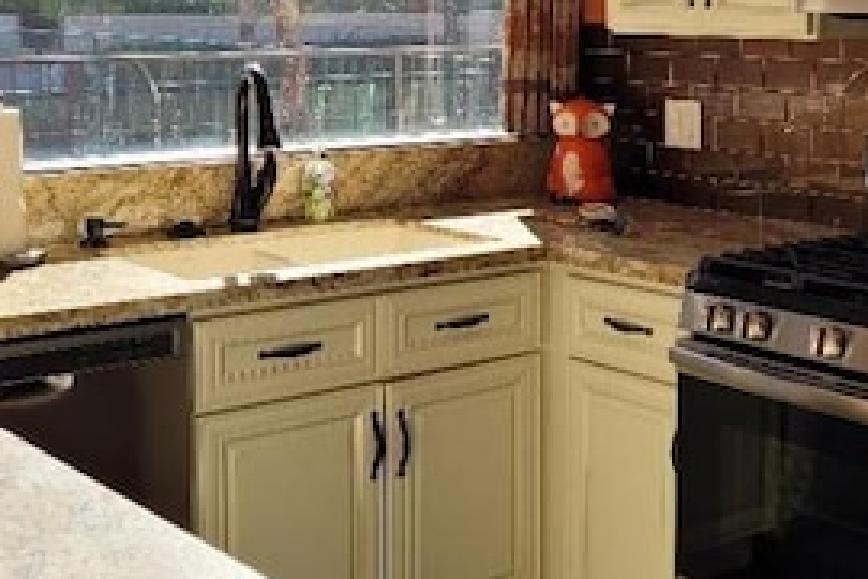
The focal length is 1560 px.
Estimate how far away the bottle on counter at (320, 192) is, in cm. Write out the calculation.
Edges: (318, 153), (318, 222)
True size ~ 15.8 cm
Apparent size = 222 - 153 = 69 px
Depth = focal length * true size / apparent size = 1560 * 15.8 / 69 = 357.2 cm
